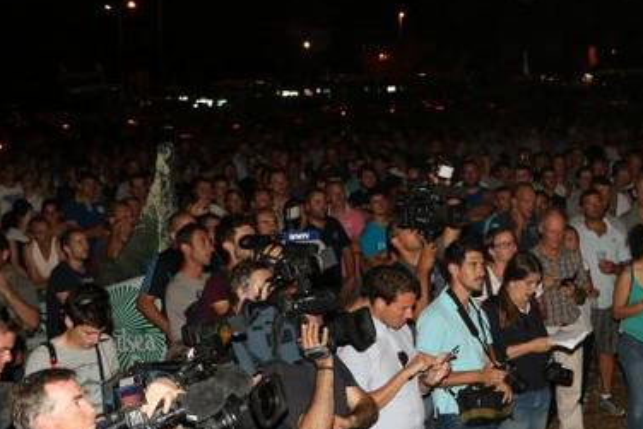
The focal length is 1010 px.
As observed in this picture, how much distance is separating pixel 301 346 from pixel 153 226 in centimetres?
562

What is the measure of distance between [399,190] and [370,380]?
17.3 ft

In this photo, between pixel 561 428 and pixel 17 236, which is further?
pixel 17 236

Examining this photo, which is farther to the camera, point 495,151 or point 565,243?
point 495,151

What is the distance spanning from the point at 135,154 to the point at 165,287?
46.4ft

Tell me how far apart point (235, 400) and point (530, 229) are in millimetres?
6555

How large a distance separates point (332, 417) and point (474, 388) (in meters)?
1.36

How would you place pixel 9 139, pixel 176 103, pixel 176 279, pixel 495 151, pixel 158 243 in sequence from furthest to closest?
pixel 176 103 → pixel 9 139 → pixel 495 151 → pixel 158 243 → pixel 176 279

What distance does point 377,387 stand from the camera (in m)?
5.43

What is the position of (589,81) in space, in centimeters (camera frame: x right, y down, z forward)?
(1472, -734, 5478)

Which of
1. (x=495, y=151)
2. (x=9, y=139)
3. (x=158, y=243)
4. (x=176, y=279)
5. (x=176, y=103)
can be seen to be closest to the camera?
(x=176, y=279)

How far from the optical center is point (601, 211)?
377 inches

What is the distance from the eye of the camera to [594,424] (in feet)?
31.5

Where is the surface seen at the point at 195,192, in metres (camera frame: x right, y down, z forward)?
(-1.51, -0.27, 12.39)

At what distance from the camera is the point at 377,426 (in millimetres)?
5481

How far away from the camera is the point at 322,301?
180 inches

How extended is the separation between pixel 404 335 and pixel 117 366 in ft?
6.17

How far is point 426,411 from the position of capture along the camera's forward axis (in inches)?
266

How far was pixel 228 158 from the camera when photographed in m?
20.3

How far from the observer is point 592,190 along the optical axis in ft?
31.4

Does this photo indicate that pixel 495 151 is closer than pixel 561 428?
No

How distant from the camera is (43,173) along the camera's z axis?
16.6 m

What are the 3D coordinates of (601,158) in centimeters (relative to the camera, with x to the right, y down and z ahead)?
(446, -90, 1587)
